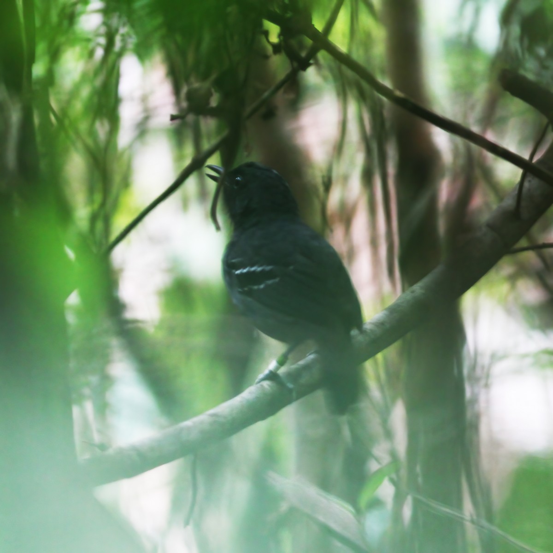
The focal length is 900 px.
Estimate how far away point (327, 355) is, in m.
0.398
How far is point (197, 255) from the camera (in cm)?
44.3
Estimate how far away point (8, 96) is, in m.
0.321
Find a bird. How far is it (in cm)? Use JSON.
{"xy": [290, 276], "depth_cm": 42.5}
